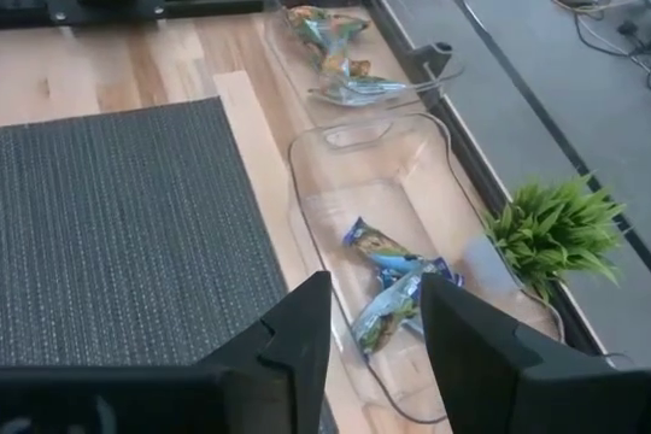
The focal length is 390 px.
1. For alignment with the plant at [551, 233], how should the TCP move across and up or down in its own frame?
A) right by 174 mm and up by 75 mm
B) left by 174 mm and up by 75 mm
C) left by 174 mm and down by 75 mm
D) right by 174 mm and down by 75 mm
D) right by 174 mm and down by 75 mm
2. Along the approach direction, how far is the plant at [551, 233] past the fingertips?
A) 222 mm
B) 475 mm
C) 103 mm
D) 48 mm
A) 222 mm
